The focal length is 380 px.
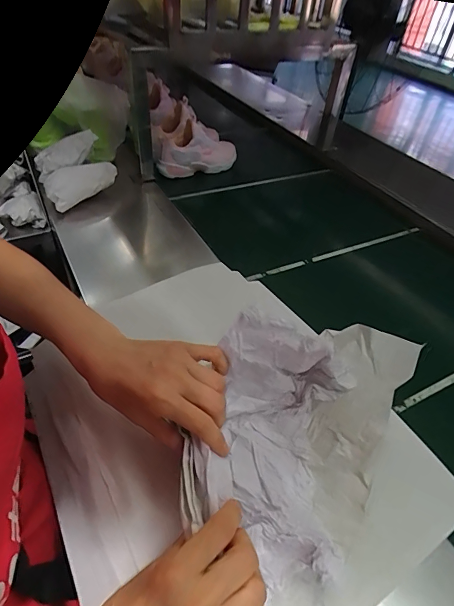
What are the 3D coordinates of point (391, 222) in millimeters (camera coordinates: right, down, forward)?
(411, -201, 959)

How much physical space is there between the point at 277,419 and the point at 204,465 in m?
0.092

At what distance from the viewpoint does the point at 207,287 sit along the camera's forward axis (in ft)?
1.711

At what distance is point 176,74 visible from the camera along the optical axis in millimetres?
1625

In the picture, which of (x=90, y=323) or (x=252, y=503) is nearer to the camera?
(x=252, y=503)

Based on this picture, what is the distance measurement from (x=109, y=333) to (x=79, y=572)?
0.200 meters

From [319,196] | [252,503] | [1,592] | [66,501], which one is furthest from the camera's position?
[319,196]

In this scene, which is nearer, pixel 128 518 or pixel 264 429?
pixel 128 518

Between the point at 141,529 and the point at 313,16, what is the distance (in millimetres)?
1081

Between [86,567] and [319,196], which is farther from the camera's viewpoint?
[319,196]

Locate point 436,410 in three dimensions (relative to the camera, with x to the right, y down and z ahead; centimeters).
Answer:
(61.9, 31.9, 113.7)

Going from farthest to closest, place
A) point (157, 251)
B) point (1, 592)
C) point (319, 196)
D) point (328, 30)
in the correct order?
1. point (319, 196)
2. point (328, 30)
3. point (157, 251)
4. point (1, 592)

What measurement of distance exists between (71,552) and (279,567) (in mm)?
181

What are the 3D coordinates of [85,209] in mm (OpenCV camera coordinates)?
(-282, -186, 766)

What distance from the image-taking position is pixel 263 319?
0.343 m

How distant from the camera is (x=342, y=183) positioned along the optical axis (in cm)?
105.0

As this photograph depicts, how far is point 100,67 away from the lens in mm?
1301

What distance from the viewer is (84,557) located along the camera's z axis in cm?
32.6

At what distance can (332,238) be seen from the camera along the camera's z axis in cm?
121.0

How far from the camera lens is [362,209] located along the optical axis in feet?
3.413

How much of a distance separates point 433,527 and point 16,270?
0.462 m

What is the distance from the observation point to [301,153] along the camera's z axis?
113.3 centimetres

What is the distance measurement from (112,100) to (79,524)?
83.2 centimetres
